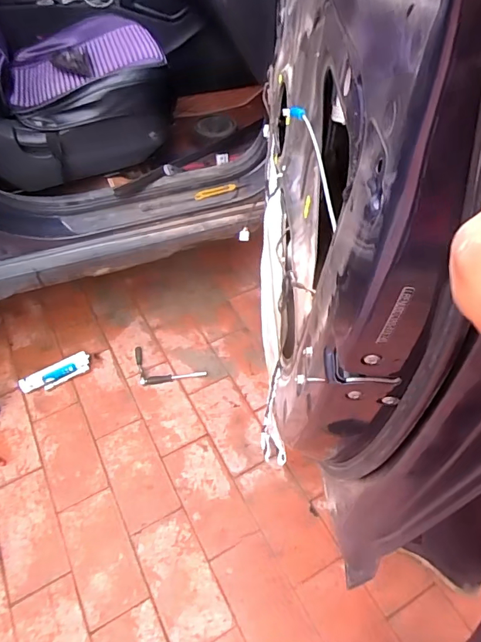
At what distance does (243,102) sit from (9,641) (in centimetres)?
188.6

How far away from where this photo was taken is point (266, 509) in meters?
1.180

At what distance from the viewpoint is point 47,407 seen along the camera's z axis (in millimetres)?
1397

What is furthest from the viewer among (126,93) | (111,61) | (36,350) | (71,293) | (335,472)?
(71,293)

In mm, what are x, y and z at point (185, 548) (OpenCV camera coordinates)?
(-141, 584, 1128)

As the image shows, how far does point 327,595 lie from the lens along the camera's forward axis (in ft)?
3.440

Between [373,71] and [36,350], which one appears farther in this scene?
[36,350]

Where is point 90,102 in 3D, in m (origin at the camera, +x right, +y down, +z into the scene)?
(-0.404, -0.587, 1.183)

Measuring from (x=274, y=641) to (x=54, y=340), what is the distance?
1.136m

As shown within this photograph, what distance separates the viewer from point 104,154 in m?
1.289

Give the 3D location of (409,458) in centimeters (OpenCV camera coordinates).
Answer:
(15.6, 12.7, 40.8)

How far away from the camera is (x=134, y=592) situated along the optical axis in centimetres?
107.7

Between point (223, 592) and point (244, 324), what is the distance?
0.818 m

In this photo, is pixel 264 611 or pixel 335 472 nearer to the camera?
pixel 335 472

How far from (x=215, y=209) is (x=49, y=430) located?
2.763ft

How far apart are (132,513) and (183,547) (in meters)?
0.167

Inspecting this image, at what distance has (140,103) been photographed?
4.009ft

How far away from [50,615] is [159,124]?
1.334 meters

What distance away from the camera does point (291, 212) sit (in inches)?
27.02

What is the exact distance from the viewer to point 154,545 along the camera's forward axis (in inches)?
44.86

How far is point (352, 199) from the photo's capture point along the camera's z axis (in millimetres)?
313

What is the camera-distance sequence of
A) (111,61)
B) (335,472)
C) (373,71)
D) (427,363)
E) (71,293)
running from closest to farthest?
(373,71) → (427,363) → (335,472) → (111,61) → (71,293)

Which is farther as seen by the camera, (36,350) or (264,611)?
(36,350)
